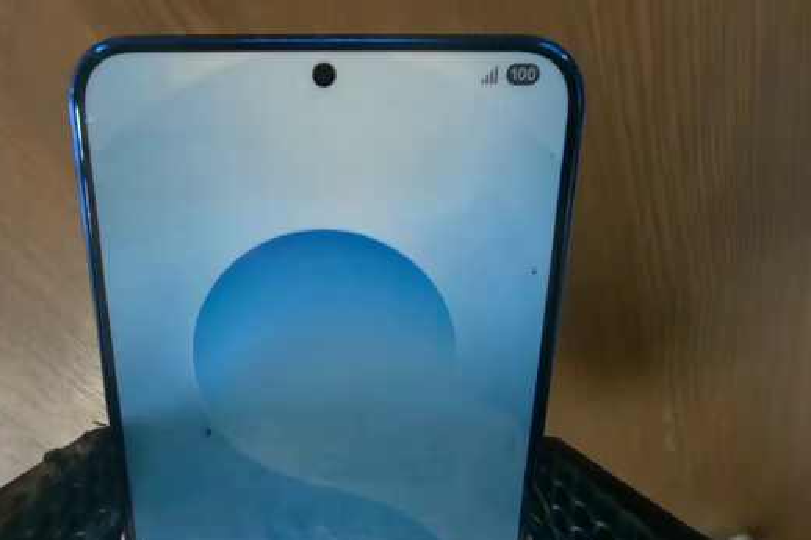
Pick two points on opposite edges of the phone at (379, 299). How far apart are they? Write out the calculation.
Actual size ≈ 7.5 cm
Opposite edges: (96, 299), (558, 299)
Apparent size = 558 − 96 = 462 px
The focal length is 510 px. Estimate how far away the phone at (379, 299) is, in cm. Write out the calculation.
Distance from the camera = focal length × actual size / apparent size = 510 × 7.5 / 462 = 8.3 cm
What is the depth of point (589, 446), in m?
0.384
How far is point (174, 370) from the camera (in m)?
0.086
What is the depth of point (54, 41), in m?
0.184
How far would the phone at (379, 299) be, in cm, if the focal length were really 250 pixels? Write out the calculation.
Distance from the camera = focal length × actual size / apparent size = 250 × 7.5 / 462 = 4.1 cm
